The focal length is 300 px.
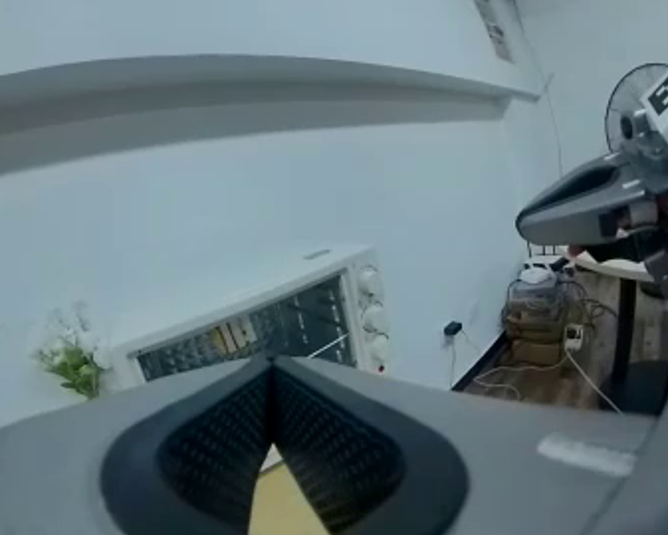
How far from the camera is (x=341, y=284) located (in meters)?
0.489

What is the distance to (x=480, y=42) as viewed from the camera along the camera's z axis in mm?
1351

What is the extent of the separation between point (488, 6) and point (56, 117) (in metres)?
2.494

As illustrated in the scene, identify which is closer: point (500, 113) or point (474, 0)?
point (474, 0)

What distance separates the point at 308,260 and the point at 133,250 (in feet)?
1.399

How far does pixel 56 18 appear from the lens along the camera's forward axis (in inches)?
11.57

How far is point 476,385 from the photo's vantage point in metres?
1.532

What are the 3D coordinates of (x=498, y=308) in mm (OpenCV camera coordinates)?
(964, 254, 1742)

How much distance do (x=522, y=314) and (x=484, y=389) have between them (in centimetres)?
46.9

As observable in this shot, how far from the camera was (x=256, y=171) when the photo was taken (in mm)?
770

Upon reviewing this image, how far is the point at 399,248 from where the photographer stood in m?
1.148

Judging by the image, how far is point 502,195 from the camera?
1.738m

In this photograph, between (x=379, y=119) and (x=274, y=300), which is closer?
(x=274, y=300)

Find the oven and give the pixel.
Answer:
(260,323)

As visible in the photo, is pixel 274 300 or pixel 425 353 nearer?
pixel 274 300

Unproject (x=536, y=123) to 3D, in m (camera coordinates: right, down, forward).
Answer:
(1.725, -1.094, 2.161)

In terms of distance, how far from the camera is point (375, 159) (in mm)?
1052

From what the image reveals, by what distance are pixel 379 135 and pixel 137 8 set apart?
88.4 centimetres
